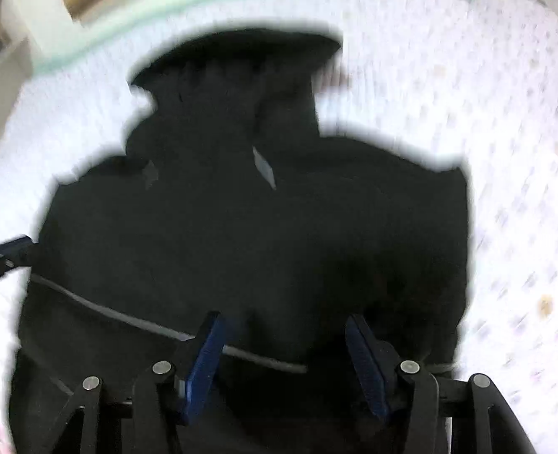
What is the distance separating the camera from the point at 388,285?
158mm

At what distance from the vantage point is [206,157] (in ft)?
0.787

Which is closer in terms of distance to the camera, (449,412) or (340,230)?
(449,412)

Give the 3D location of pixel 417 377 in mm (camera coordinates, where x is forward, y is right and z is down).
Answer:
(65, 47, 48)

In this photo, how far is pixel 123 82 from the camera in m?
0.420

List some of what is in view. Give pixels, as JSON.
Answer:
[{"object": "bedsheet", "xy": [538, 181]}, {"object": "grey cord", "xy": [118, 315]}]

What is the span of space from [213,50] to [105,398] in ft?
1.236

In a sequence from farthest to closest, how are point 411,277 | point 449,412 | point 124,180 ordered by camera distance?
1. point 124,180
2. point 411,277
3. point 449,412

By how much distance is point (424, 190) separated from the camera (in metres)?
0.186

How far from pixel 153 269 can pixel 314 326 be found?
134 mm

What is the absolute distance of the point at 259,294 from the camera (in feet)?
0.567

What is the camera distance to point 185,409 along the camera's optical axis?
6.0 centimetres

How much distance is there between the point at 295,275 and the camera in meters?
0.173

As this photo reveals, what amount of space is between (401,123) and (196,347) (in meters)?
0.289

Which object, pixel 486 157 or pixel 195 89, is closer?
pixel 486 157

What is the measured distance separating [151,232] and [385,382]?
0.209 metres

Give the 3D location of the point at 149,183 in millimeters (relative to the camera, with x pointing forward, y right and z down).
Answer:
(236, -131, -47)

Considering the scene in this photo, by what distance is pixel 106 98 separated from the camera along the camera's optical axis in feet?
1.363
